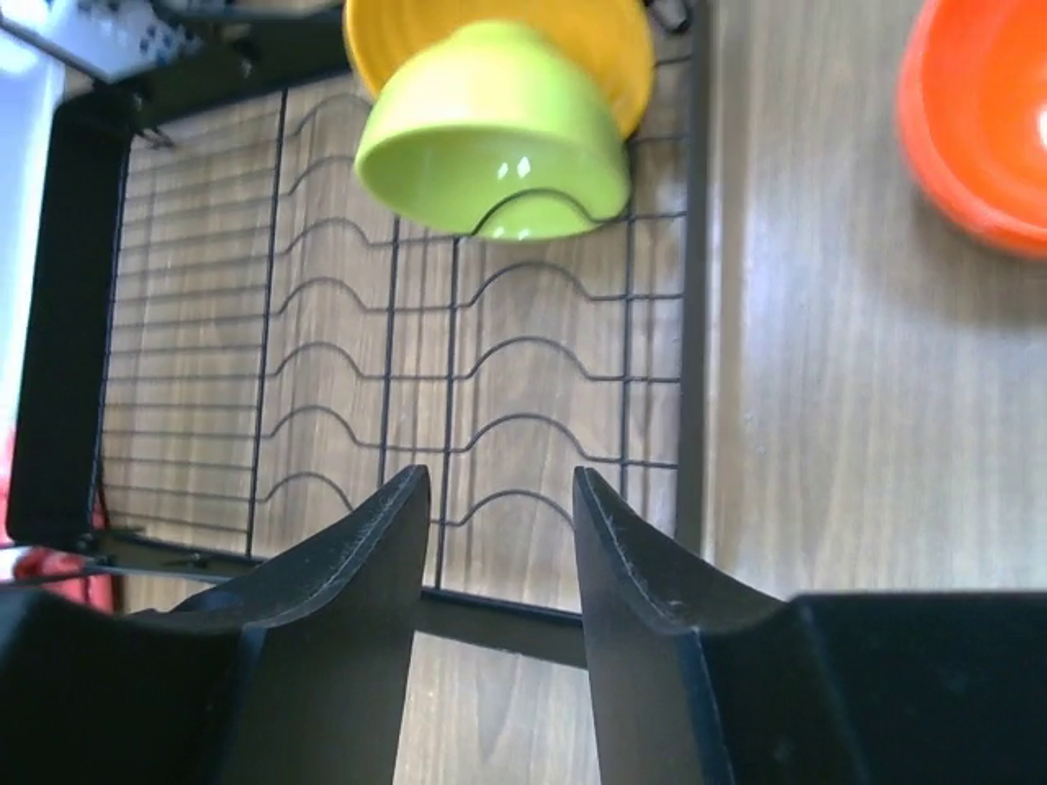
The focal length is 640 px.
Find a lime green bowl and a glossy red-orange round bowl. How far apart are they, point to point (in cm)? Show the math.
Lime green bowl: pixel (485, 175), depth: about 28.5 cm
Glossy red-orange round bowl: pixel (972, 85), depth: about 21.0 cm
Difference in the image plane: about 16.6 cm
Depth difference = 28.5 - 21.0 = 7.5 cm
Straight-line distance = sqrt(difference in the image plane^2 + depth difference^2) = sqrt(16.6^2 + 7.5^2) = 18.2 cm
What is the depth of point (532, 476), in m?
0.316
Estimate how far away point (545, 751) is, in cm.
30.1
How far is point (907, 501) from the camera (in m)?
0.248
